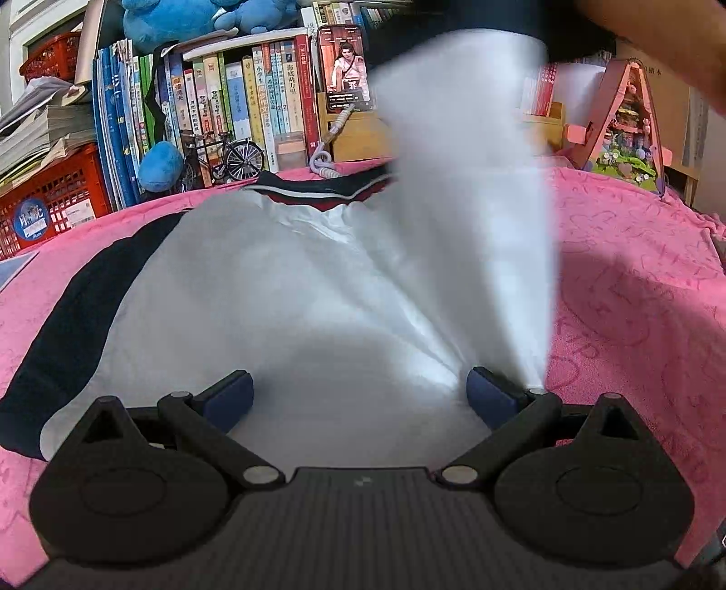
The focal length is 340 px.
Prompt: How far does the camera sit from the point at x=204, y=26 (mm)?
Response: 358 mm

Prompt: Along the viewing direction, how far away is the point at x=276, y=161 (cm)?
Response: 50.1 cm

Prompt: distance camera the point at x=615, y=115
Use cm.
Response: 37.5 cm

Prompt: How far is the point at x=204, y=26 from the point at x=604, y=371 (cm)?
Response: 62.8 cm

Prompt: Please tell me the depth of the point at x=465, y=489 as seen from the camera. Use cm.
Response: 5.7 cm

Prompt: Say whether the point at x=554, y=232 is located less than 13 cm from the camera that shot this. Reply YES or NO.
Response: NO

